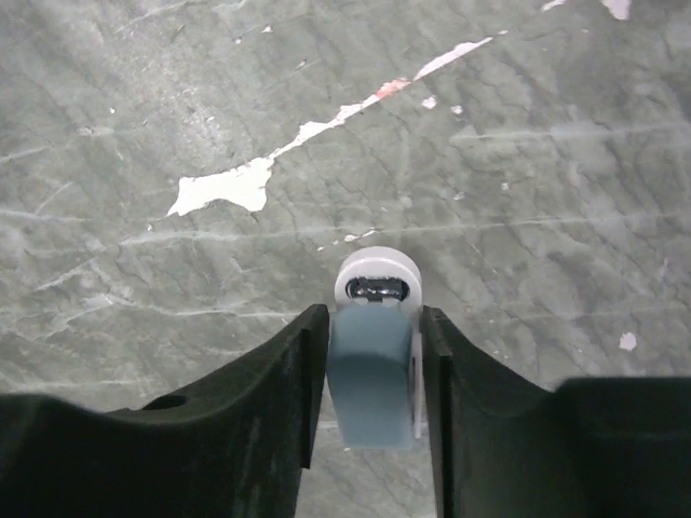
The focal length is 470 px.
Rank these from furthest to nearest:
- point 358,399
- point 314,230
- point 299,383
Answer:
point 314,230, point 358,399, point 299,383

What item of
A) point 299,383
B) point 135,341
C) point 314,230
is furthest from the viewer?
point 135,341

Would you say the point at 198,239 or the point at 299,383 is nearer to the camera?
the point at 299,383

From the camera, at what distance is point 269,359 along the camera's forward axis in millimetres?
99

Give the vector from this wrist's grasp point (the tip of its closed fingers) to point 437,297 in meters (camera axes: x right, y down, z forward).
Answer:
(0.023, -0.004, 0.014)

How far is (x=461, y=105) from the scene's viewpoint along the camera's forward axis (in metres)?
0.141

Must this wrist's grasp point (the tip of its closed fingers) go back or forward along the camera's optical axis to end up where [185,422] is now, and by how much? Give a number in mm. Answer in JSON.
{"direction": "back", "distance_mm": 96}

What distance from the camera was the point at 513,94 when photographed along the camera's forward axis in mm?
138

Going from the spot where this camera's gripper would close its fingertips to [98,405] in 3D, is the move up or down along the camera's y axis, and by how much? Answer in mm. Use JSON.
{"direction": "down", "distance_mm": 39}

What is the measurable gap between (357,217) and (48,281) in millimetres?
112

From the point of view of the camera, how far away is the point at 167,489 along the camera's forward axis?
5.6 centimetres

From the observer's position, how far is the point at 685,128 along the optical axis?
0.136 meters

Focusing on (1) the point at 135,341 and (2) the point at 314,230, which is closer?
(2) the point at 314,230

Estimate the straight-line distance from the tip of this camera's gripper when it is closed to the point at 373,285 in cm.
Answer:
1.2

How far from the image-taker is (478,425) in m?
0.055

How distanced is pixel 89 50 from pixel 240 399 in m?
0.126

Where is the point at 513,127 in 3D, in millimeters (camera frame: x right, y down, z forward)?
(52, -41, 141)

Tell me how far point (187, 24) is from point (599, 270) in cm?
15.3

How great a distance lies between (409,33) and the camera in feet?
0.445

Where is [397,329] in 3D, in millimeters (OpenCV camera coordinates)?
(16, 21, 137)

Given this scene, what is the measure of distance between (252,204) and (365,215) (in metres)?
0.037

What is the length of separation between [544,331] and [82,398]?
17.8cm

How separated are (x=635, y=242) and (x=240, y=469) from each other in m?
0.143

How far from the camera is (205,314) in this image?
0.174 metres

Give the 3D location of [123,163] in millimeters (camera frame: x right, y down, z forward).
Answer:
(-71, -31, 158)

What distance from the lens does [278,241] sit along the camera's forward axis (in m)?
0.161

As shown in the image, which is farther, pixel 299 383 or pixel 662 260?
pixel 662 260
